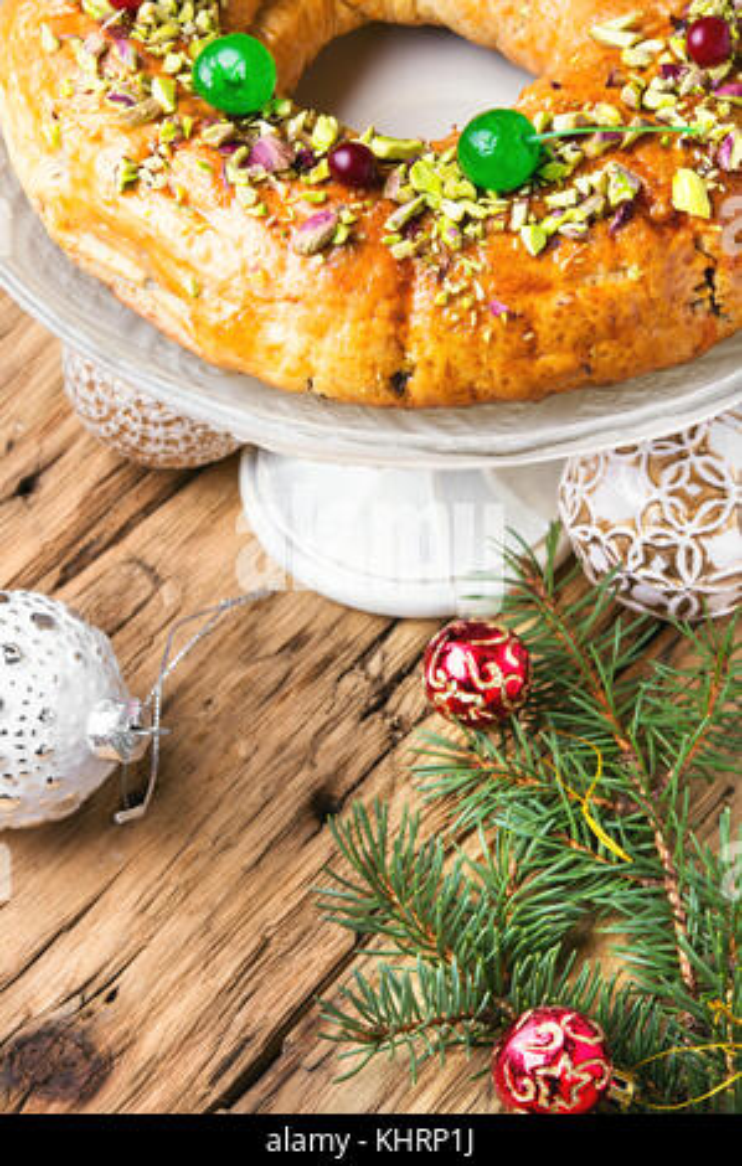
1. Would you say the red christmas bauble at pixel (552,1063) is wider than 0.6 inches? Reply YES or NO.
YES
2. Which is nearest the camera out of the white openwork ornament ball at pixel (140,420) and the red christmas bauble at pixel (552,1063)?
the red christmas bauble
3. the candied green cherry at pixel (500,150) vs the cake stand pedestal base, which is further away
the cake stand pedestal base
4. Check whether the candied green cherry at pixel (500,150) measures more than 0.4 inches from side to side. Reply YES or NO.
YES
